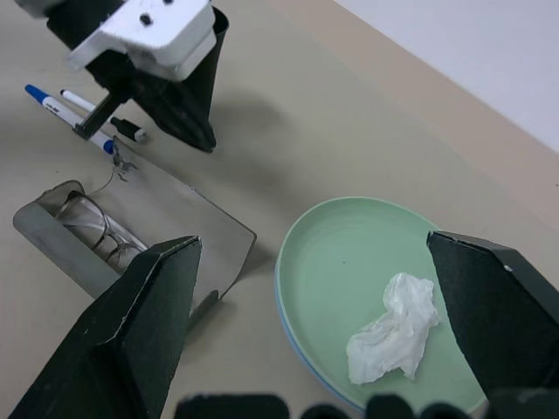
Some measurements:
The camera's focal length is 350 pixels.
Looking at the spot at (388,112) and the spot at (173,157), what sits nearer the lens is the spot at (173,157).
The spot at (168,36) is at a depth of 170 millimeters.
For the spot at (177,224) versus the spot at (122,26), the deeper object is the spot at (177,224).
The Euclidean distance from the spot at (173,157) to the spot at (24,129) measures 147 millimeters.
